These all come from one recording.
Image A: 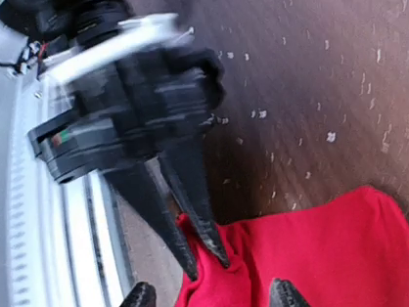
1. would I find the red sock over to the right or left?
right
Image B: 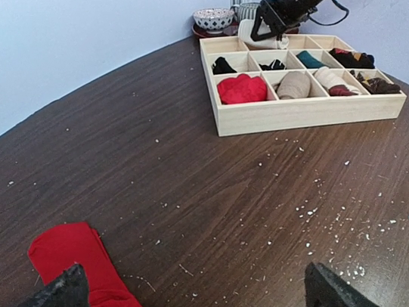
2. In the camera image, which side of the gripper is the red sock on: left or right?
left
